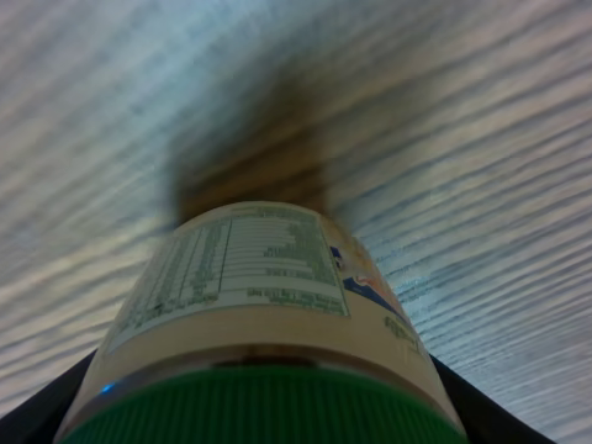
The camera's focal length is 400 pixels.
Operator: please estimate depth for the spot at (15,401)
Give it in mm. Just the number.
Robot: 163
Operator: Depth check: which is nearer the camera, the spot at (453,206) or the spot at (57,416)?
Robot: spot at (57,416)
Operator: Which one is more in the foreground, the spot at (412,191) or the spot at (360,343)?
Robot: spot at (360,343)
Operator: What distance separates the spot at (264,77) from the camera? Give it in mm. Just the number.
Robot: 120
